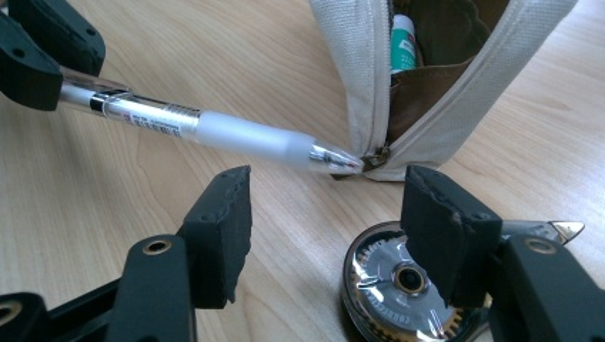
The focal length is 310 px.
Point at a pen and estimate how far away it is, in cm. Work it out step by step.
Pixel: (221, 131)
Edges: (61, 87), (361, 168)
Size in pixels = √((361 - 61)² + (168 - 87)²) = 311 px
Physical size ≈ 11.0 cm
Depth = focal length · physical size / size in pixels = 310 · 11.0 / 311 = 11.0 cm
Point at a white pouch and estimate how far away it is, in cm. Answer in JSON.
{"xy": [417, 110], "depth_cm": 12.7}
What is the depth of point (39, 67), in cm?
10.1
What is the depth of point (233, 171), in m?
0.090
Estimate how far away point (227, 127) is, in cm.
10.0
